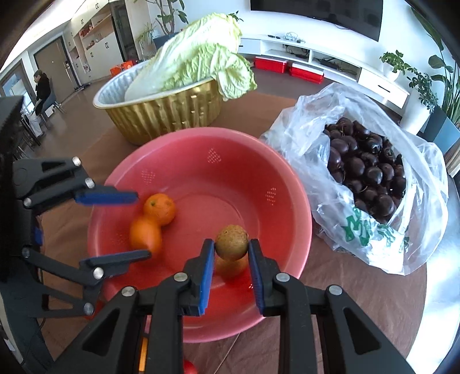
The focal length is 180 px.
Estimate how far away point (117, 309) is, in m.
0.053
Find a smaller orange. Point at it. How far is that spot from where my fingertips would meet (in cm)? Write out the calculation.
Where the fingertips would meet: pixel (231, 248), depth ~ 12.9 cm
Smaller orange: pixel (159, 209), depth ~ 16.6 cm
Forward = object depth - fingertip depth = 16.6 - 12.9 = 3.7 cm
Right of the fingertips ~ -7.1 cm
Down from the fingertips ~ -2.7 cm
Distance = sqrt(forward**2 + right**2 + down**2) = sqrt(3.7**2 + (-7.1)**2 + (-2.7)**2) = 8.4 cm
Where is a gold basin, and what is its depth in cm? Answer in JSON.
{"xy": [172, 115], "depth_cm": 21.0}
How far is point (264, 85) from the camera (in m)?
1.300
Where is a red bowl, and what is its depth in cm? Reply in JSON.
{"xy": [299, 207], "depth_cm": 12.8}
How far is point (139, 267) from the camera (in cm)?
14.5
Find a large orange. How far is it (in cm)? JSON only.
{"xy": [145, 234], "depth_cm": 14.6}
